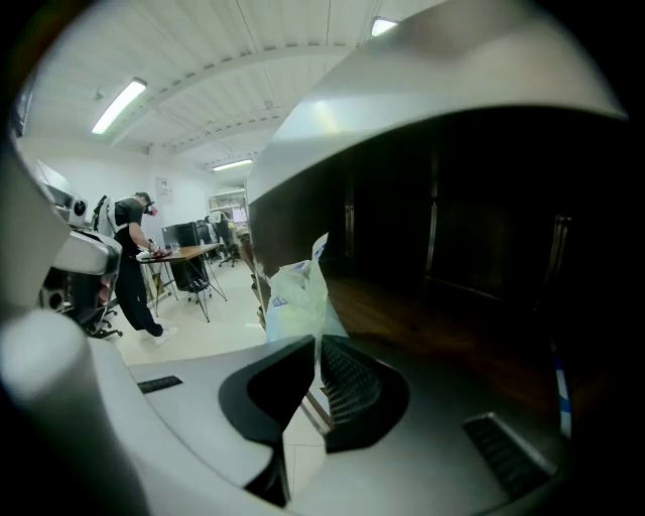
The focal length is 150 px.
- If I'm looking through this camera, how far away is the spot at [308, 163]?
- 0.14 m from the camera.
- what is distance of the spot at [214, 229] to the camera
- Roughly 2.67 m from the viewpoint.
- I'd like to know which is nearer the camera: the spot at [183, 249] or the spot at [198, 196].
- Looks like the spot at [183, 249].
- please estimate depth for the spot at [349, 214]
- Looks like 0.64 m.
